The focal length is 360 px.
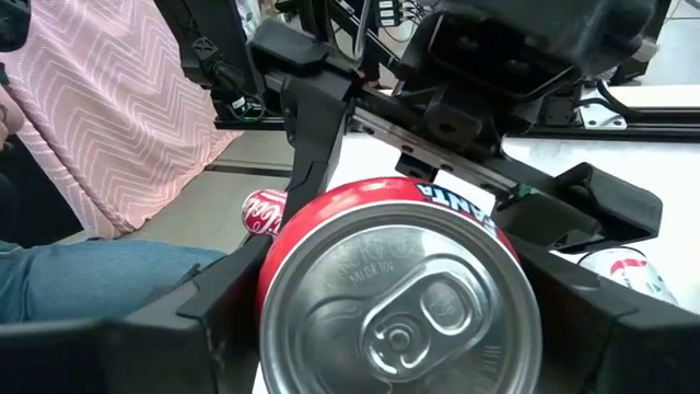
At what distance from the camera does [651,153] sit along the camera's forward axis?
0.468m

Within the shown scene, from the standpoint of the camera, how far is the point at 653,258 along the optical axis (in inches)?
13.48

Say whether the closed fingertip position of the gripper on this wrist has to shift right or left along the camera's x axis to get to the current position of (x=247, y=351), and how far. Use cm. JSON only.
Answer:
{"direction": "left", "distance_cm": 3.4}

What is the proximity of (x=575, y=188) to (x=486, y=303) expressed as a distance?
0.091m

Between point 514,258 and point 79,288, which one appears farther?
point 79,288

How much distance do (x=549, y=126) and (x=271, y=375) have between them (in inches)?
22.93

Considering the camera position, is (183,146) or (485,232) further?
(183,146)

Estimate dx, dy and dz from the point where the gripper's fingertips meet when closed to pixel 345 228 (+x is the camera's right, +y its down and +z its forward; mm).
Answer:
(-11, -11, -31)

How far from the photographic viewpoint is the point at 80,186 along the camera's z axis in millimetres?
1848

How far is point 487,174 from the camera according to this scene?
6.11 inches

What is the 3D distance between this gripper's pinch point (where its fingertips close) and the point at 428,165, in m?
0.077

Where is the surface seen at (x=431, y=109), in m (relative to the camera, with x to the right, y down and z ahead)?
(0.033, -0.033, 0.137)

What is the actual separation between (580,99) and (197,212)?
199.6 cm

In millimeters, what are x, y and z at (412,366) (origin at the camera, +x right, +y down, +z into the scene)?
(14, 36, 74)

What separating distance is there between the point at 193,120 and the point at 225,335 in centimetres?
277.1

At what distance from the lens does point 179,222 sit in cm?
202.0

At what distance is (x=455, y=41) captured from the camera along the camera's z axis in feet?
0.405

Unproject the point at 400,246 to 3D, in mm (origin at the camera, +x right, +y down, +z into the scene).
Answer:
(12, 11, 77)

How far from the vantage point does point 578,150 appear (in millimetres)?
502

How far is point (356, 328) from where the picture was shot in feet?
0.245

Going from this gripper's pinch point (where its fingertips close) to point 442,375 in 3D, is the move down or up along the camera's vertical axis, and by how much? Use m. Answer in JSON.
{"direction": "down", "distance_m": 0.020}

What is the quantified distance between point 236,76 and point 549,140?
1.976 feet

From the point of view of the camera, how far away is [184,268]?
1.776 ft

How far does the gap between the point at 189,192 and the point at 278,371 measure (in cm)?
241.9

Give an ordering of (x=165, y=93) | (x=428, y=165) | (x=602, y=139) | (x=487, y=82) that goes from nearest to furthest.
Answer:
(x=487, y=82) → (x=428, y=165) → (x=602, y=139) → (x=165, y=93)

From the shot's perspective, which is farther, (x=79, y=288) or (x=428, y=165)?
(x=79, y=288)

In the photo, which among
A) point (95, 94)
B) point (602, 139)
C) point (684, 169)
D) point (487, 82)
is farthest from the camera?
point (95, 94)
